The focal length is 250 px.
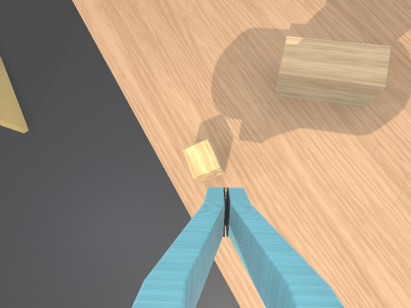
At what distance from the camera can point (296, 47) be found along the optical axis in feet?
0.66

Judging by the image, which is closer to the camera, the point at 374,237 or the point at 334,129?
the point at 374,237

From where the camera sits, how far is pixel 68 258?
1.20m

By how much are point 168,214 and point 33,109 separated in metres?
1.02

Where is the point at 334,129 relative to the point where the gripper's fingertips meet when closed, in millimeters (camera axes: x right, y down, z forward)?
(102, -52, 69)

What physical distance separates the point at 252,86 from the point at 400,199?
0.512 feet

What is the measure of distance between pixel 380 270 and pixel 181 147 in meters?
0.19

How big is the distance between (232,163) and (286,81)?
84mm

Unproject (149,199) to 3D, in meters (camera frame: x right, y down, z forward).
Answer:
(-0.270, 0.220, 1.196)

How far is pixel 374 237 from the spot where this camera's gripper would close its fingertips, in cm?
13.4

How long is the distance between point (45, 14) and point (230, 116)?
1907 millimetres

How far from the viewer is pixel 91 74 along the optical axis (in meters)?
1.42

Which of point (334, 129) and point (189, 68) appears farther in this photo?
point (189, 68)

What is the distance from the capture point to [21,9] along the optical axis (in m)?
1.65

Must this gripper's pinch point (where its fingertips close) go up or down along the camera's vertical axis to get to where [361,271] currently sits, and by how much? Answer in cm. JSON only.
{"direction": "down", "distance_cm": 6.1}

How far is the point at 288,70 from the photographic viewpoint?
0.20 metres

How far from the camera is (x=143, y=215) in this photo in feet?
3.88

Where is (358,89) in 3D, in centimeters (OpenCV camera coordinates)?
(11.9, -5.0, 19.5)

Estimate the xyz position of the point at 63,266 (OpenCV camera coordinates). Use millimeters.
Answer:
(-680, 538, 1198)

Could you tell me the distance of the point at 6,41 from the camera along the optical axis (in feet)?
5.25

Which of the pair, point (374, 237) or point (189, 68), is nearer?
point (374, 237)

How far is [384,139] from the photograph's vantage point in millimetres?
212

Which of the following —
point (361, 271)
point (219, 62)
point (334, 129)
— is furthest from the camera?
point (219, 62)

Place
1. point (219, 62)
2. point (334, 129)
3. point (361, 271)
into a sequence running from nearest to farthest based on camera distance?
point (361, 271)
point (334, 129)
point (219, 62)

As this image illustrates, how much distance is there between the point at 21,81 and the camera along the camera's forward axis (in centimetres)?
150.6

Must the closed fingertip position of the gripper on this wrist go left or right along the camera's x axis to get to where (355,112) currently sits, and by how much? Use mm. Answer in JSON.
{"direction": "right", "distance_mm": 120}

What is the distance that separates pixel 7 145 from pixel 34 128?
18.5cm
